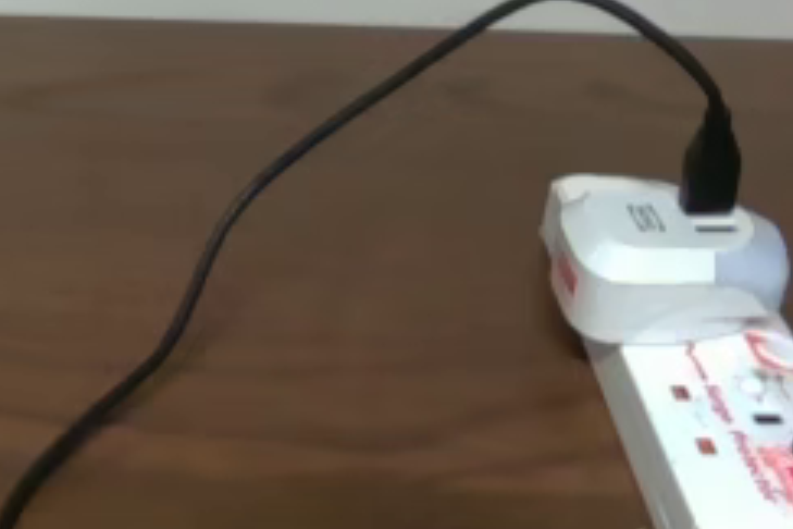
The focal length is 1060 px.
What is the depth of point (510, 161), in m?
0.485
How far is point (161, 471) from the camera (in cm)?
32.3
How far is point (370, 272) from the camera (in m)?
0.410
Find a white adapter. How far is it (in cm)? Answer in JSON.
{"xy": [667, 279], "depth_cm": 33.1}
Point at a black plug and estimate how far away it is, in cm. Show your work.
Location: (709, 174)
Opposite edges: (709, 109), (709, 213)
Apparent span = 213 - 109 = 104 px
Actual span ≈ 3.5 cm
Depth = focal length · actual span / apparent span = 1060 · 3.5 / 104 = 35.7 cm
